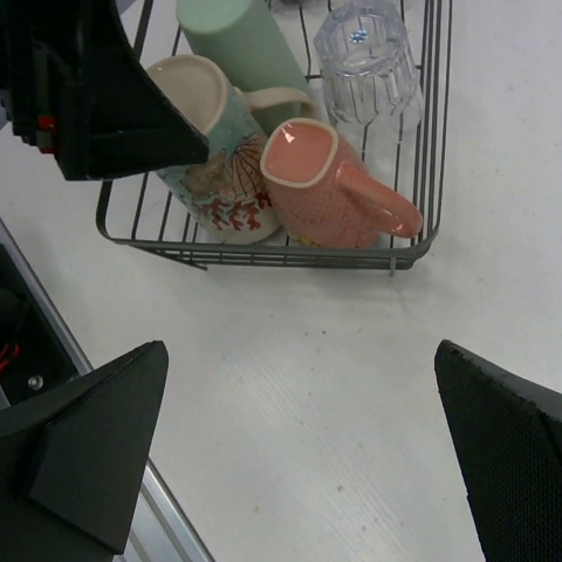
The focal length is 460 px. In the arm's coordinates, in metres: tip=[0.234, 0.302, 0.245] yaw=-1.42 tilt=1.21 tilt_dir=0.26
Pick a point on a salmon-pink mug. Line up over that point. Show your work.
Salmon-pink mug: pixel (328, 201)
Where the gripper would land: (380, 400)
Offset right in the picture ≈ -0.015 m
Offset up in the picture ≈ 0.119 m
Picture right, in the arm's axes = (cos(yaw), sin(yaw)) = (cos(-1.42), sin(-1.42)) = (0.150, -0.989)
Picture up, in the arm's axes = (-sin(yaw), cos(yaw)) = (0.989, 0.150)
Move = offset right · picture right + offset up · picture up = -0.015 · (0.150, -0.989) + 0.119 · (0.989, 0.150) = (0.115, 0.033) m
Goal = tip + move = (0.234, 0.302) + (0.115, 0.033) = (0.349, 0.335) m
Distance to move = √(0.115² + 0.033²) = 0.120 m
Lined up already (within 0.02 m)? 0.120 ≥ 0.02, so no
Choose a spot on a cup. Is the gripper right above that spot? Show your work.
Cup: pixel (220, 192)
Where the gripper would land: (380, 400)
Offset right in the picture ≈ -0.091 m
Offset up in the picture ≈ 0.134 m
Picture right, in the arm's axes = (cos(yaw), sin(yaw)) = (cos(-1.42), sin(-1.42)) = (0.150, -0.989)
Picture up, in the arm's axes = (-sin(yaw), cos(yaw)) = (0.989, 0.150)
Move = offset right · picture right + offset up · picture up = -0.091 · (0.150, -0.989) + 0.134 · (0.989, 0.150) = (0.119, 0.110) m
Goal = tip + move = (0.234, 0.302) + (0.119, 0.110) = (0.353, 0.412) m
Distance to move = √(0.119² + 0.110²) = 0.162 m
Lined up (within 0.02 m)? 0.162 ≥ 0.02, so no
